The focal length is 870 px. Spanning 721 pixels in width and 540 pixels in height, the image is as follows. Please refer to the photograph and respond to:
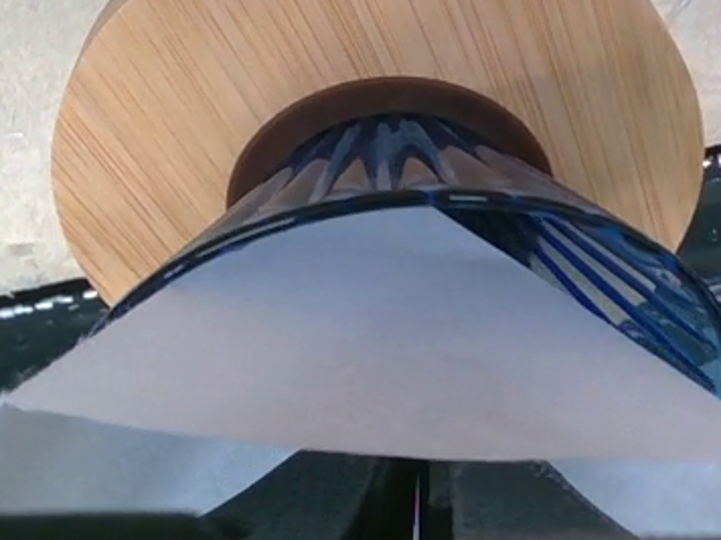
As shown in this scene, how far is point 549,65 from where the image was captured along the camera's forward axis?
0.141 metres

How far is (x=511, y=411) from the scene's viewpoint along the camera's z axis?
81mm

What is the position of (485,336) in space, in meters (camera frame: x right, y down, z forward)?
(0.013, 0.007, 0.090)

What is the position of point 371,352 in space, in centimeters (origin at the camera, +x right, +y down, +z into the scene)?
(0.1, 0.8, 8.7)

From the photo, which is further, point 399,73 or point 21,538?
point 399,73

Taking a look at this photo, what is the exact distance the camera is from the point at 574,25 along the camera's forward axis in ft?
0.445

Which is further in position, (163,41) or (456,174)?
(163,41)

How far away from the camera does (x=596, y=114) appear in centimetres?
14.8

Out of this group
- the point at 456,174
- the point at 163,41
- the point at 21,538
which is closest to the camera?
the point at 21,538

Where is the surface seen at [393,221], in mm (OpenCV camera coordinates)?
(4, -6, 101)

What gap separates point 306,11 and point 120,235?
0.058 metres

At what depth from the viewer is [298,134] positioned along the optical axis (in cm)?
14.9

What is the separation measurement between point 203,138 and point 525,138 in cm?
5.5

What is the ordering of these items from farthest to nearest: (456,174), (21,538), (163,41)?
1. (163,41)
2. (456,174)
3. (21,538)

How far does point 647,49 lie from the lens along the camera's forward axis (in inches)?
5.47

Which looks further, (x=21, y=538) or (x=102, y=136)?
(x=102, y=136)

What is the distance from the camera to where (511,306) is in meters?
0.094

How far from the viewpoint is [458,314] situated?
3.62 inches

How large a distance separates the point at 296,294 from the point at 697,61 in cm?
21.5

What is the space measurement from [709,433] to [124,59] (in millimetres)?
103

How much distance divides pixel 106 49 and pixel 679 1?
179 mm

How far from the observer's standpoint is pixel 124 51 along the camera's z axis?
5.46 inches
